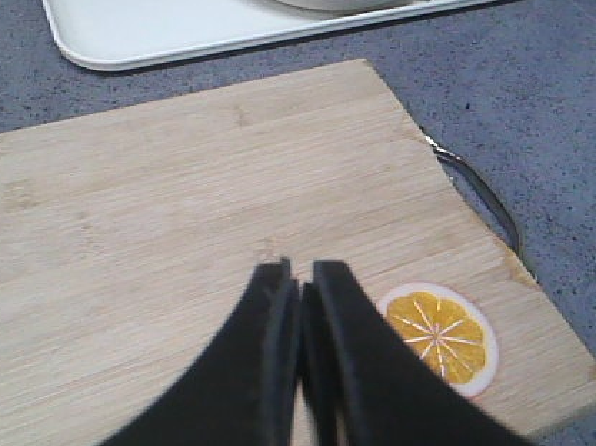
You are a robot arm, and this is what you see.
Prompt: what's the real distance pixel 77,210 to pixel 210,122
Measure in centimeters.
Response: About 9.0 centimeters

Prompt: Roughly how far is pixel 339,206 from pixel 416,253 in the actual scene (centimeters)?
Response: About 4.6 centimeters

Prompt: How far does pixel 578,149 lie from the point of view of this shot (centimeters)?
Response: About 43.6 centimeters

Prompt: Measure the straight-line distance from pixel 578,149 to pixel 545,378. Measure in centimeters.
Response: About 17.4 centimeters

Prompt: distance camera pixel 339,206
Measure in centimeters.
Response: About 36.6 centimeters

Prompt: How far is pixel 545,378 from where the picture was taken (centimeters)?
Response: About 32.2 centimeters

Prompt: Depth reading at pixel 77,210 (centimeters)?
Response: About 34.5 centimeters

